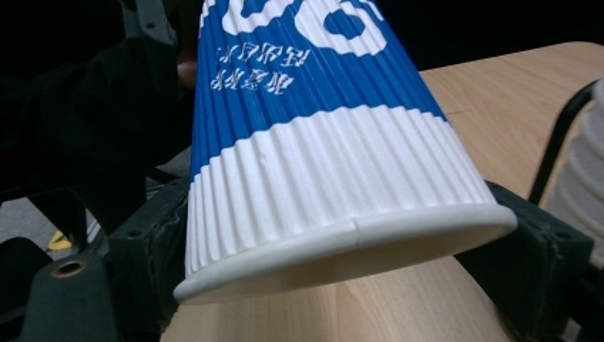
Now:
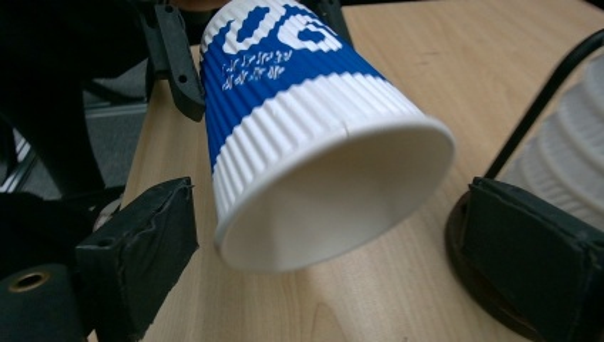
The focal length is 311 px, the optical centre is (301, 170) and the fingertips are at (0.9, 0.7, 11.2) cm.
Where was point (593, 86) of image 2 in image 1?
[593, 132]
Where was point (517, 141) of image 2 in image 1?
[543, 187]
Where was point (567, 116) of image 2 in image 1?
[578, 161]
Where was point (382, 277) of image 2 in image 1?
[429, 338]
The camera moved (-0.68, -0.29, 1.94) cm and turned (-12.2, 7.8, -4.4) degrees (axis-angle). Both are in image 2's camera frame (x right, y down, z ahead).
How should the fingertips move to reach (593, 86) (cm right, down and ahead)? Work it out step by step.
In image 1: (593, 132)
Lens distortion: small
Corrected for the turn = (593, 132) rotated by (12.2, -7.8, 4.4) degrees = (535, 90)
Shift in x = 535 - 593 = -58 px
Pixels from centre = 535 - 301 = 234 px
Depth = (focal length * move right - pixels from centre * move ahead) / shift = (311 * (-0.68) - 234 * 1.94) / (-58) = (-211.48 - 453.96) / (-58) = -665.44 / (-58) = 11.5 cm
Right of the camera = (x - centre x) * depth / focal length = (593 - 301) * 11.5 / 311 = 10.8 cm
Down from the camera = (y - centre y) * depth / focal length = (86 - 170) * 11.5 / 311 = -3.1 cm
From the fingertips = (right, down, depth) - fingertips = (10.8, -3.1, 11.5) - (0.9, 0.7, 11.2) = (9.9, -3.8, 0.3) cm
Would the fingertips close on that exact spot? no
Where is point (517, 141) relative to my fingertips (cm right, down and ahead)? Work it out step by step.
In image 1: (543, 187)
Lens distortion: small
Corrected for the turn = (543, 187) rotated by (12.2, -7.8, 4.4) degrees = (483, 137)
Shift in x = 483 - 517 = -34 px
Pixels from centre = 483 - 301 = 182 px
Depth = (focal length * move right - pixels from centre * move ahead) / shift = (311 * (-0.68) - 182 * 1.94) / (-34) = (-211.48 - 353.08) / (-34) = -564.56 / (-34) = 16.6 cm
Right of the camera: about 11.7 cm
Down from the camera: about -1.6 cm
From the fingertips = (right, down, depth) - fingertips = (11.7, -1.6, 16.6) - (0.9, 0.7, 11.2) = (10.8, -2.3, 5.4) cm
Would the fingertips close on that exact spot? no
